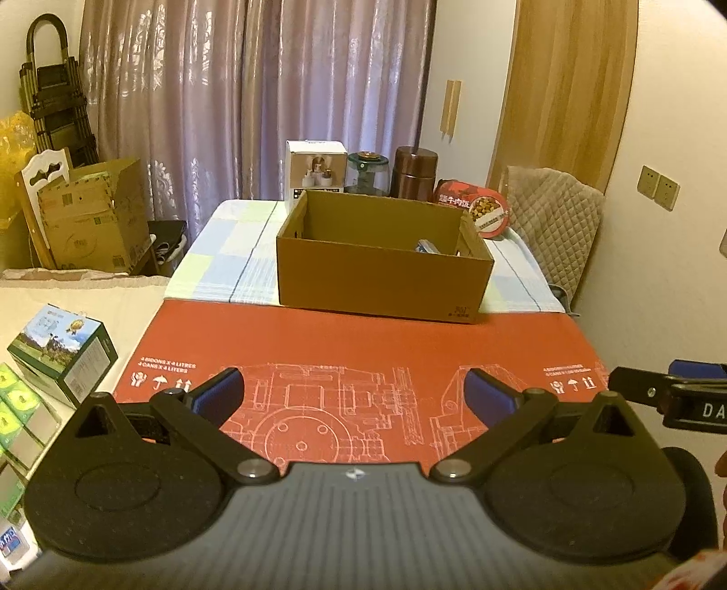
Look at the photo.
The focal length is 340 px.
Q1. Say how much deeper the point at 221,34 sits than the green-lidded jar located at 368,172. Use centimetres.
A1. 41.7

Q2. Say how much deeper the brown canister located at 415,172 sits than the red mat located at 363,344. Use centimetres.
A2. 27.8

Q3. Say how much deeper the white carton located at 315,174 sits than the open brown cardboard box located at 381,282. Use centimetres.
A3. 22.8

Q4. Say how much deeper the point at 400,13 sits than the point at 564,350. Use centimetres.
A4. 68.9

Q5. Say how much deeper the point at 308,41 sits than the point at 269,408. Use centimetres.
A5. 88.9

